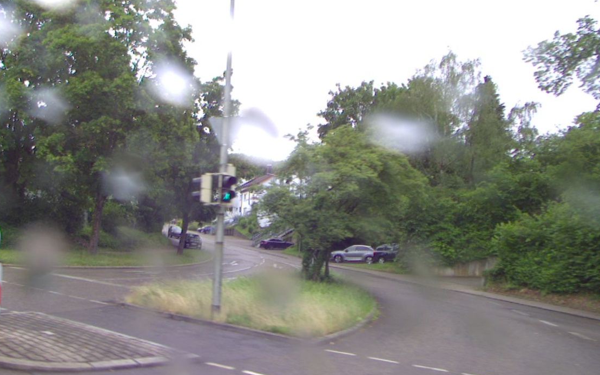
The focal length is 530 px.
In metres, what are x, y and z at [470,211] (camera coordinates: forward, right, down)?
(37.16, 11.00, 1.64)

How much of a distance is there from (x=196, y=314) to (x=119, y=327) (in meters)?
2.35

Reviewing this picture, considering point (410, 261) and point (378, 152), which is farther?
point (410, 261)

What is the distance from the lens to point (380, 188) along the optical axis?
19602 mm

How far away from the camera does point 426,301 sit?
21.5m

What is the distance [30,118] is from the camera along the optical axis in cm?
2224

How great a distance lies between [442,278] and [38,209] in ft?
81.6

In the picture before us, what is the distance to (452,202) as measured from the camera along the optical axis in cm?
3714

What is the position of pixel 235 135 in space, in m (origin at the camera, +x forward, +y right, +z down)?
(11.27, -1.38, -1.04)

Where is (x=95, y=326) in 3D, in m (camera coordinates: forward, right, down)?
(8.15, -3.32, 2.16)

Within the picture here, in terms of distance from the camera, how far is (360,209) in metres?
20.4

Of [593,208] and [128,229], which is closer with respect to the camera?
[593,208]

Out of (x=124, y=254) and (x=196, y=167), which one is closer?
(x=124, y=254)

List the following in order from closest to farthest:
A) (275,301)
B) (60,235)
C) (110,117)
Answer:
1. (275,301)
2. (110,117)
3. (60,235)

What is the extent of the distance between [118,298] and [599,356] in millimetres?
10045

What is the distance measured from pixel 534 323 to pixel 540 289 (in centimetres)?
1067

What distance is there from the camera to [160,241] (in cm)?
4507

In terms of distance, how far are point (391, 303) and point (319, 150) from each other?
6011 millimetres

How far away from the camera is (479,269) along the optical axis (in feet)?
120

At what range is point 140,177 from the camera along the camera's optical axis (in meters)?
25.6

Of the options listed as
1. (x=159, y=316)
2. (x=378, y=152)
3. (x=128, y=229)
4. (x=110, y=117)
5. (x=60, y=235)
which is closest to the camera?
(x=159, y=316)

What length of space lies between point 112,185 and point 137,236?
1671 centimetres

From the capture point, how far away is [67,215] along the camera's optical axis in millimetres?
30613
